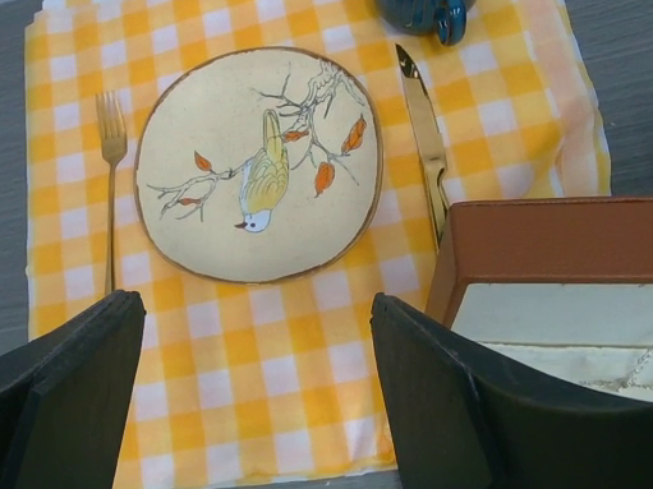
Prompt: To line up the gripper with the blue mug, which way, left or right, should the gripper be moved in the camera's view?
Response: right

Prompt: Sideways bump of the blue mug with the gripper: leading edge is right or left, camera view?
Response: right

